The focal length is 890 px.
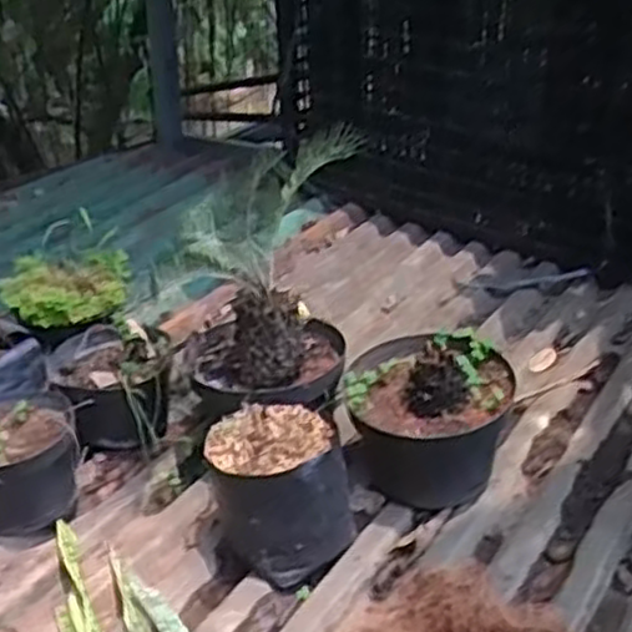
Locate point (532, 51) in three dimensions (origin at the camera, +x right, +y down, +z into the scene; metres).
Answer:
(0.402, -0.489, 1.641)

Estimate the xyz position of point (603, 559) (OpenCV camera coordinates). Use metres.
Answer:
(0.341, 0.288, 1.039)

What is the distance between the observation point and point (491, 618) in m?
0.844

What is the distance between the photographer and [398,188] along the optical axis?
6.166 ft

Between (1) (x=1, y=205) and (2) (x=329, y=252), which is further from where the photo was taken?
(1) (x=1, y=205)

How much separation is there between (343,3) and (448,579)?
142.6cm

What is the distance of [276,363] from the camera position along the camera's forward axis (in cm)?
114.3

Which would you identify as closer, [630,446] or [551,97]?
[630,446]

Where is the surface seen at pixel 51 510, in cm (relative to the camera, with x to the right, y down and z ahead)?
(-33.7, 24.8, 114.7)

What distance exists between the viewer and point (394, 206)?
1884 millimetres

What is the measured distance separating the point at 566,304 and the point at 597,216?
17.8 centimetres

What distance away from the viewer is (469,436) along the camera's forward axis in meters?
1.065

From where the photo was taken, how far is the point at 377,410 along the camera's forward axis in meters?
1.104

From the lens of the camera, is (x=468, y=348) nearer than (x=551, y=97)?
Yes

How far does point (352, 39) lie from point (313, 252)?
0.534 m

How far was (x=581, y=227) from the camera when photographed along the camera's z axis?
1638 millimetres

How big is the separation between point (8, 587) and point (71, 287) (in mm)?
451

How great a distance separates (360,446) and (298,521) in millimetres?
160

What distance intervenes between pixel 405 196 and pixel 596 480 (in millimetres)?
865

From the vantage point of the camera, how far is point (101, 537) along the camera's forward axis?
1.126 metres

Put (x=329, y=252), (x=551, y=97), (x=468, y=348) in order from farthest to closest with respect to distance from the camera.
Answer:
(x=329, y=252), (x=551, y=97), (x=468, y=348)

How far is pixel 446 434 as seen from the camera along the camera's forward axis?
3.444 ft

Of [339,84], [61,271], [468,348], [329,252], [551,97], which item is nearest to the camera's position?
[468,348]
